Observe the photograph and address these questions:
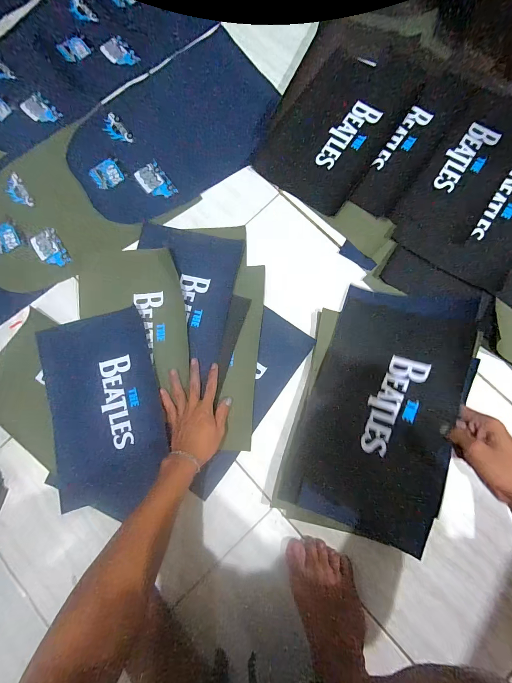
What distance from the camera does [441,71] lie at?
59.8cm

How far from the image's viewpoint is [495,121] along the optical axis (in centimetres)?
57.9

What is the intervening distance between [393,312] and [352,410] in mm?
182

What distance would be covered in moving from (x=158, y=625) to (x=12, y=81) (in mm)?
1125

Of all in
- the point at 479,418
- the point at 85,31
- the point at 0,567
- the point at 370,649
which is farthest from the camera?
the point at 85,31

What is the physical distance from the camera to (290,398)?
0.521 metres

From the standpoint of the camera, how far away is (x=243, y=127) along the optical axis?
0.606 meters

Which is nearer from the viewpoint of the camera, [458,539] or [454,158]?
[458,539]

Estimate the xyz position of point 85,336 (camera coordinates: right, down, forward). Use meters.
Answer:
(-0.316, -0.009, 0.557)

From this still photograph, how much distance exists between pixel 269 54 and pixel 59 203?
1.790ft

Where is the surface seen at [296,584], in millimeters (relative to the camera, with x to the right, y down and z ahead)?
(62, 373, 462)

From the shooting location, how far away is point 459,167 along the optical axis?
56.9 centimetres

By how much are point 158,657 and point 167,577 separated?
0.096 metres

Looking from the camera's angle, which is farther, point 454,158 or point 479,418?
point 454,158

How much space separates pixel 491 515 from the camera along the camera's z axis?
0.475 meters

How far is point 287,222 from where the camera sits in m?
0.579

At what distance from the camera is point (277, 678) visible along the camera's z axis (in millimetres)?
419

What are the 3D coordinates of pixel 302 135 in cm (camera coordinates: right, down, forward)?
(9.4, -41.1, 60.1)

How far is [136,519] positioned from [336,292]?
0.457 metres

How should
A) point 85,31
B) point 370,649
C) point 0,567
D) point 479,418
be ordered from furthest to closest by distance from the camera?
point 85,31 → point 0,567 → point 370,649 → point 479,418

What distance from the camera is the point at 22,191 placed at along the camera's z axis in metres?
0.632

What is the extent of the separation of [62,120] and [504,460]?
3.243ft

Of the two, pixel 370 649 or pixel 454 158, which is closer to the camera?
pixel 370 649
